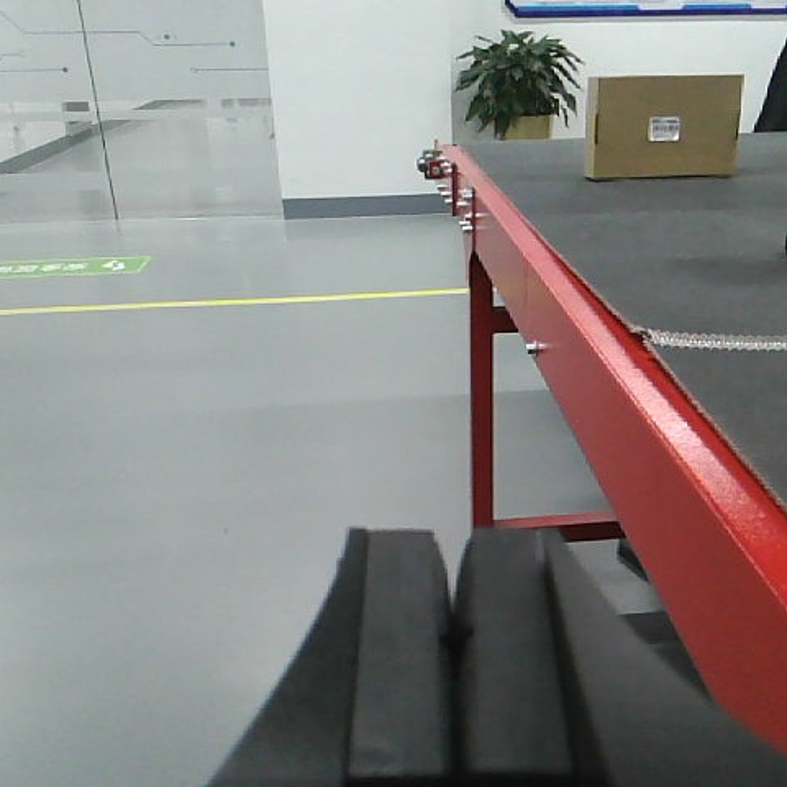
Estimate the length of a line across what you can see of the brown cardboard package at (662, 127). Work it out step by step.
Actual span ≈ 24.8 cm
Edges: (587, 127), (738, 127)
Span in pixels = 738 − 587 = 151 px
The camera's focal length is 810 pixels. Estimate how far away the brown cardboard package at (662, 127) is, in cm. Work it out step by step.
Depth = focal length × actual span ÷ span in pixels = 810 × 24.8 ÷ 151 = 133.0 cm
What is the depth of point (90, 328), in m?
2.818
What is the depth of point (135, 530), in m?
1.702
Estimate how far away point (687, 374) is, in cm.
58.3
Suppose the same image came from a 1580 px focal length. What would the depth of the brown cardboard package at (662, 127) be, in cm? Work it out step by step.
Depth = focal length × actual span ÷ span in pixels = 1580 × 24.8 ÷ 151 = 259.5 cm
